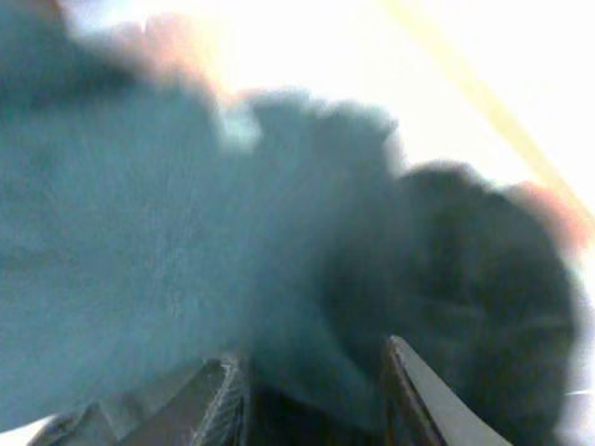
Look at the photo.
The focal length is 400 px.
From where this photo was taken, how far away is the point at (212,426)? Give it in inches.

Estimated at 2.6 inches.

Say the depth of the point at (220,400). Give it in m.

Estimated at 0.069 meters.

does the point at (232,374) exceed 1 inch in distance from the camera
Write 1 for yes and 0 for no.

1

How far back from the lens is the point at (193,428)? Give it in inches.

Depth: 2.3 inches.

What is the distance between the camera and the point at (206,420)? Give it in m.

Its depth is about 0.063 meters.

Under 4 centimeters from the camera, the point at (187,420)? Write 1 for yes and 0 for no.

0

